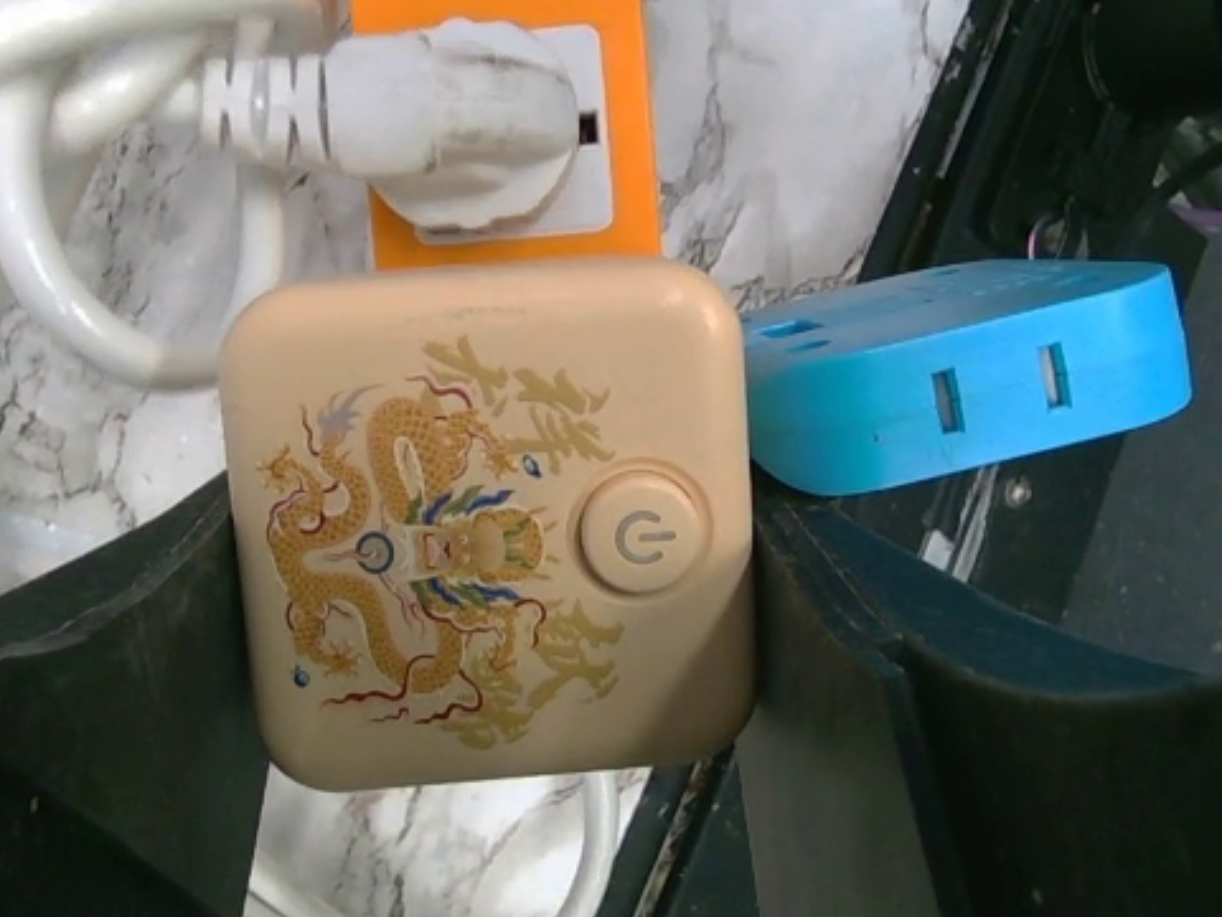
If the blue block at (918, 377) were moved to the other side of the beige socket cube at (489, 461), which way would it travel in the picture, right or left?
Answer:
left
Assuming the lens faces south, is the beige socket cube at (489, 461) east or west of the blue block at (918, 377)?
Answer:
east
